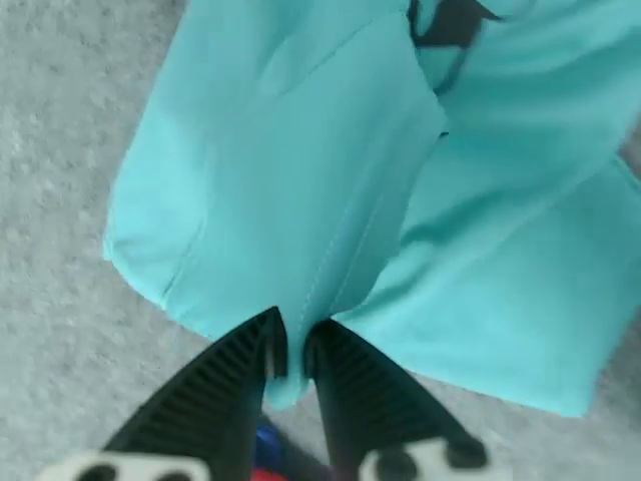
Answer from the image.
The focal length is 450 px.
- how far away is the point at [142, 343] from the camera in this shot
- Approx. 27.0 centimeters
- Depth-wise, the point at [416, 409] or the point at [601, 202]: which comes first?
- The point at [416, 409]
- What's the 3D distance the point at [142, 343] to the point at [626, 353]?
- Approx. 25.9 centimeters
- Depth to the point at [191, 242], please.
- Approx. 20.9 centimeters
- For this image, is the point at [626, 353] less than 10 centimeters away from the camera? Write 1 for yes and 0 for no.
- 0
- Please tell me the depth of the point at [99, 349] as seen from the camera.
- Approx. 27.8 centimeters
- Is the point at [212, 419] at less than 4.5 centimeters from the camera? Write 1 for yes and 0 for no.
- 0
